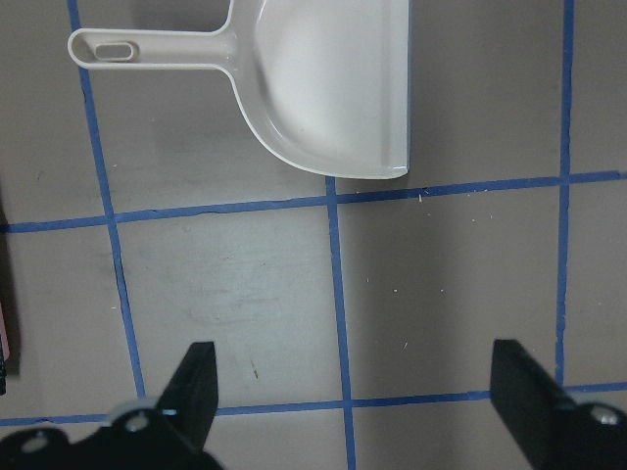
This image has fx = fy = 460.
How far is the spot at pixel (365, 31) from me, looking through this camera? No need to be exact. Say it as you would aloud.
Four hundred forty-four millimetres
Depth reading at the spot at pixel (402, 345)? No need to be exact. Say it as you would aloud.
Five hundred fourteen millimetres
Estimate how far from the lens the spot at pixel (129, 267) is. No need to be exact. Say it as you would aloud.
Five hundred five millimetres
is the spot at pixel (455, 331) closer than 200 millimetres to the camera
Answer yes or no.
No
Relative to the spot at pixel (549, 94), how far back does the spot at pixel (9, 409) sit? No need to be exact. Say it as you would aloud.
Ninety-six millimetres
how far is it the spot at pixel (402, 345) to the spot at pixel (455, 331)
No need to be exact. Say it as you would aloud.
Sixty millimetres
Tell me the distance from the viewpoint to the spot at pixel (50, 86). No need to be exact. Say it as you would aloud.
Four hundred sixty-seven millimetres
